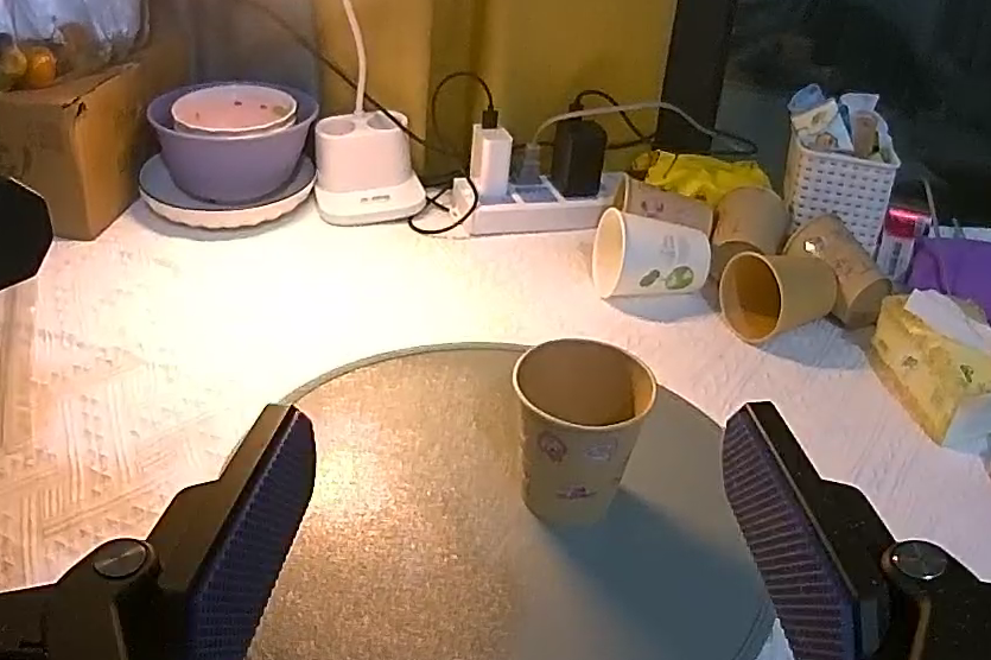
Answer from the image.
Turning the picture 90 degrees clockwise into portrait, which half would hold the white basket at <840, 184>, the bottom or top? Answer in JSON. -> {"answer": "bottom"}
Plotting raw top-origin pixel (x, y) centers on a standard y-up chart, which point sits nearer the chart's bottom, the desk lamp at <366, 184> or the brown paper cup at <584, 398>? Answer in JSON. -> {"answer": "the desk lamp"}
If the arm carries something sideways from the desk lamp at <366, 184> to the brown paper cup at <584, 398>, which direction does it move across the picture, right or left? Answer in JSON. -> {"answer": "right"}
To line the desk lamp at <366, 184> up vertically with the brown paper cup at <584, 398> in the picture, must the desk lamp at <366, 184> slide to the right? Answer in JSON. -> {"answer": "yes"}
